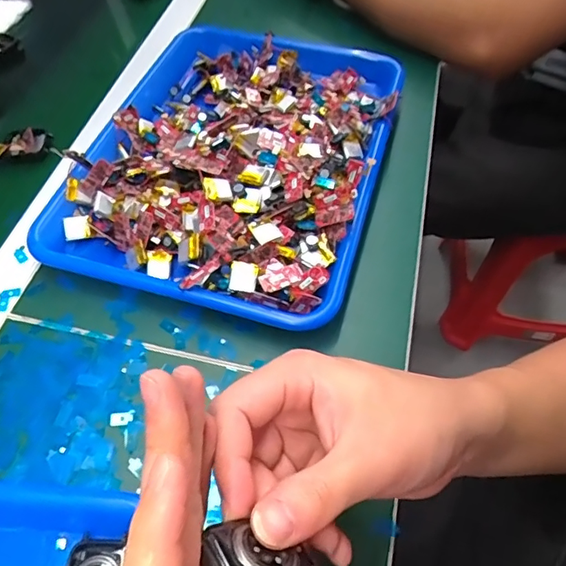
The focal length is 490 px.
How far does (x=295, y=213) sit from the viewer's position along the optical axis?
36.9 cm

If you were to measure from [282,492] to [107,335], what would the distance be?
0.225 m

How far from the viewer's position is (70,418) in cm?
32.8

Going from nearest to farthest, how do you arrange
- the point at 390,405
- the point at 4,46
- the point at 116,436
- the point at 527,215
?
the point at 390,405 < the point at 116,436 < the point at 4,46 < the point at 527,215

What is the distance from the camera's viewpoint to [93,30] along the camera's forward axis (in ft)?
4.257

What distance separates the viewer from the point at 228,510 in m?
0.183

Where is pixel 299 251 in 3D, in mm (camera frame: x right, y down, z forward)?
(12, -24, 373)

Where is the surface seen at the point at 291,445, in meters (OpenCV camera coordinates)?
(0.004, 0.077, 0.232)

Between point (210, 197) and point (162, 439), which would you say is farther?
point (210, 197)

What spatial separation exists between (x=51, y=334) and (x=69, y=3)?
3.978 ft

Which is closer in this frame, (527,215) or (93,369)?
(93,369)

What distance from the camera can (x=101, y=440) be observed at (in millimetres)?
320

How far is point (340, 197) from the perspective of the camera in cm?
38.1

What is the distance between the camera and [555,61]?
630mm

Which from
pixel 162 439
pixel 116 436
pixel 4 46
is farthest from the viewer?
pixel 4 46

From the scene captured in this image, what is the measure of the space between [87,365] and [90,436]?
0.052 m

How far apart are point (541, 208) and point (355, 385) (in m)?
0.655

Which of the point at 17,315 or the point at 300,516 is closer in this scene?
the point at 300,516

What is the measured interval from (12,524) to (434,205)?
676 mm

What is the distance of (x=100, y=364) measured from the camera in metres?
0.350

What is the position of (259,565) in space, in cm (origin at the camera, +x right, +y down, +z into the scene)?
(-0.8, 9.5, 16.4)

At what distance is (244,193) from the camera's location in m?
0.371

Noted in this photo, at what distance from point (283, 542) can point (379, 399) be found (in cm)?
7.0
